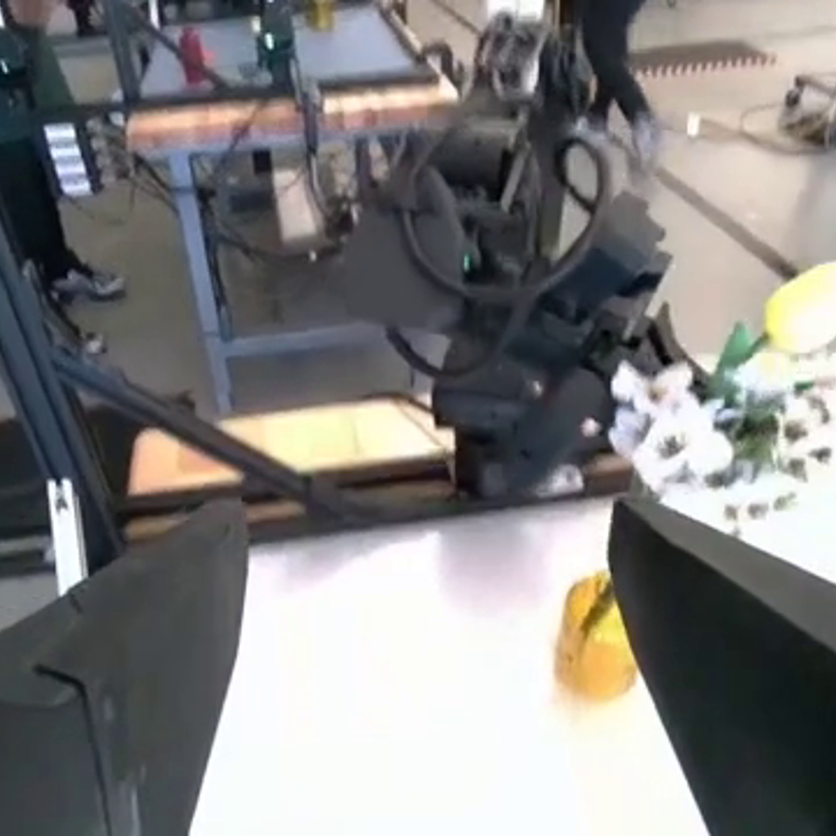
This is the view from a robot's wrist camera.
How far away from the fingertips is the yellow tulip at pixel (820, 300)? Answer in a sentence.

The distance separating the yellow tulip at pixel (820, 300) from the fingertips is 32.8 centimetres.

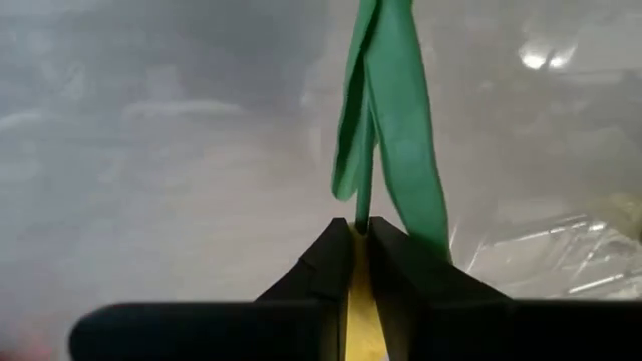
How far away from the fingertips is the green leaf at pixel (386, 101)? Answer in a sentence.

The distance separating the green leaf at pixel (386, 101) from the fingertips is 4.4 centimetres.

